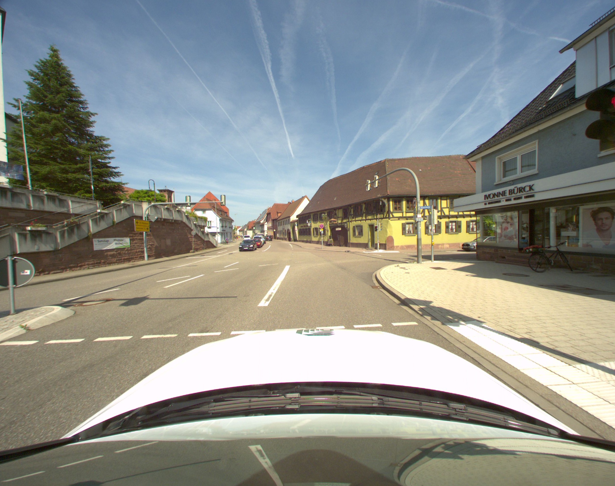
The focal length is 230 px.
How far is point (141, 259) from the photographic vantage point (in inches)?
817

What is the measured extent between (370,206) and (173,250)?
24429 millimetres

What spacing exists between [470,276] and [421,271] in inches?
75.3

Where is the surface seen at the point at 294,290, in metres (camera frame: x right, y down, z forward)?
(-0.55, 1.53, 7.31)

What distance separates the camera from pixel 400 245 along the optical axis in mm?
26942

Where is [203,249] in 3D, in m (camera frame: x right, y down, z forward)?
(-16.70, 1.22, 35.43)

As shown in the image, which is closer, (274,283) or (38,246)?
(274,283)

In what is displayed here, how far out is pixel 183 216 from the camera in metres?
29.1

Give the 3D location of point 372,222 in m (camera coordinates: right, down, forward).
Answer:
(7.90, -2.39, 29.87)

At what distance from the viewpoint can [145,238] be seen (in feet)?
68.0

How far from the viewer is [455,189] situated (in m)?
28.6

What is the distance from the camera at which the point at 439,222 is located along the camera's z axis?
28093 mm

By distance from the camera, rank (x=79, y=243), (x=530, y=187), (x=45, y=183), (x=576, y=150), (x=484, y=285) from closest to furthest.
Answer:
(x=576, y=150)
(x=484, y=285)
(x=530, y=187)
(x=79, y=243)
(x=45, y=183)

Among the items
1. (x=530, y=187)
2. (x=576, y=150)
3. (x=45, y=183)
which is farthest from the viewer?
(x=45, y=183)

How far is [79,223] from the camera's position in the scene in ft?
47.5

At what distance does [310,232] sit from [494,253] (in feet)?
110

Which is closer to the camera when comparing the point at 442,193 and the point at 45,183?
the point at 45,183

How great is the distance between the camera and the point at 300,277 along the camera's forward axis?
9.92 metres

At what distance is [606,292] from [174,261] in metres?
25.5

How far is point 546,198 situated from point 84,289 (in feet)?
57.7

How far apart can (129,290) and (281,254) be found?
54.1 feet

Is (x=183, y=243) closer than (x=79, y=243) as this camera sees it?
No

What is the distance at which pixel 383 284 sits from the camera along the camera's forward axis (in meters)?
7.50
